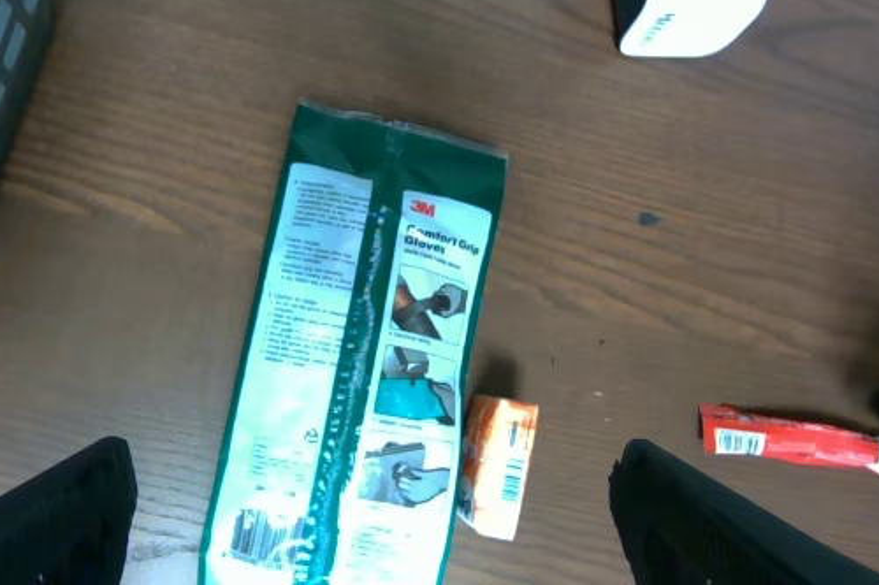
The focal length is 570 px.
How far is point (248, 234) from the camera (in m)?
0.37
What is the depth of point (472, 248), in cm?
35.1
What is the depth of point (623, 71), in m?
0.43
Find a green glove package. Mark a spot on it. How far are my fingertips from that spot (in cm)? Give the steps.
Where the fingertips would meet: at (364, 471), depth ~ 9.5 cm
Green glove package: at (333, 503), depth ~ 31.1 cm
Forward = object depth - fingertip depth = 31.1 - 9.5 = 21.6 cm
Right of the fingertips ~ -1.9 cm
Down from the fingertips ~ 9.4 cm
Straight-line distance = sqrt(forward**2 + right**2 + down**2) = sqrt(21.6**2 + (-1.9)**2 + 9.4**2) = 23.6 cm
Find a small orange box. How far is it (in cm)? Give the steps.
Position in the image: (500, 434)
Opposite edges: (481, 533), (506, 399)
Size in pixels = sqrt((506 - 481)**2 + (533 - 399)**2) = 136 px
Actual size ~ 7.5 cm
Depth = focal length * actual size / size in pixels = 570 * 7.5 / 136 = 31.4 cm
